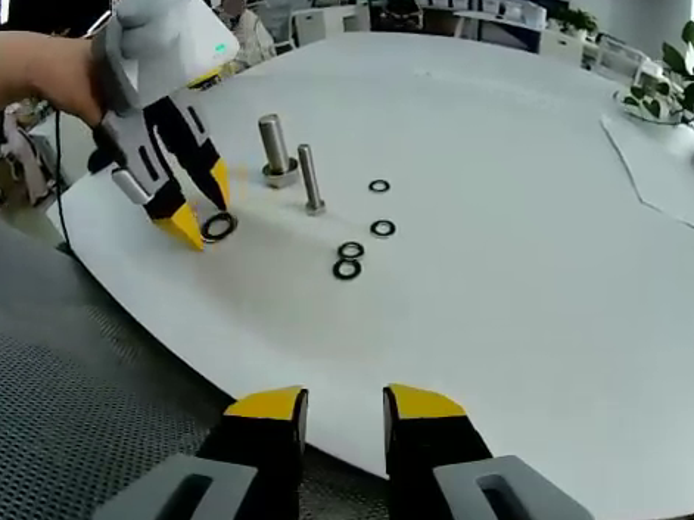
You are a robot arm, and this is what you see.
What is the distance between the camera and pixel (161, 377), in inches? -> 6.8 inches, roughly.
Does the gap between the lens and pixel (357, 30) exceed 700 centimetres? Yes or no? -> No.
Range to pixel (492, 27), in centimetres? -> Close to 277.0 centimetres.
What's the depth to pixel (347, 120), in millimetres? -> I'd say 383 millimetres.
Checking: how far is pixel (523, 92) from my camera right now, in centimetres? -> 44.5 centimetres.
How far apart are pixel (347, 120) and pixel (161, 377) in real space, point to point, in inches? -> Estimated: 14.2 inches.
